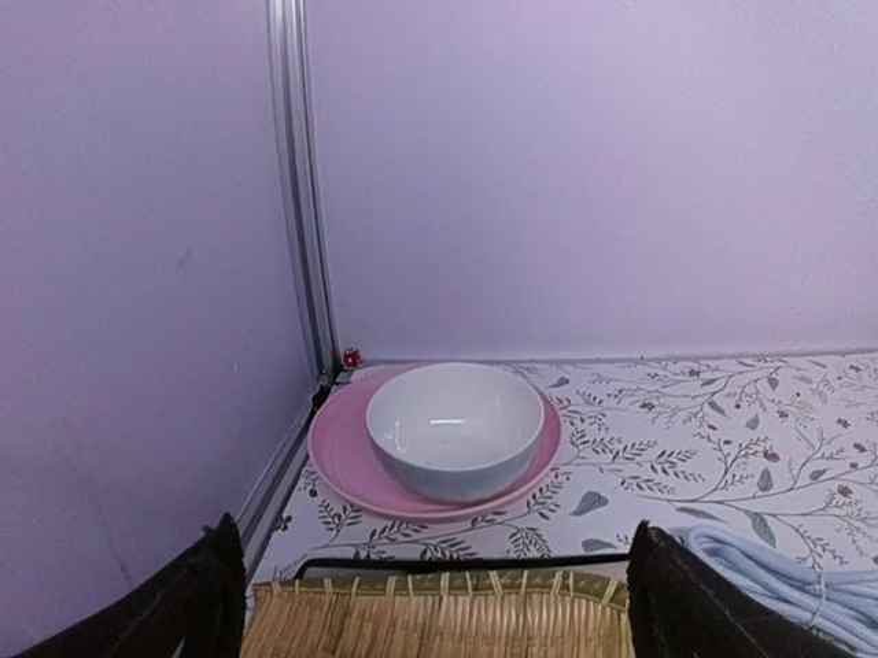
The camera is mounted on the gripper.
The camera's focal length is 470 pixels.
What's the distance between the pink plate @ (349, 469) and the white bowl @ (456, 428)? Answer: 3.3 inches.
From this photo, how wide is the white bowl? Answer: 4.3 inches.
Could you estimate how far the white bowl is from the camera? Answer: 13.1 inches.
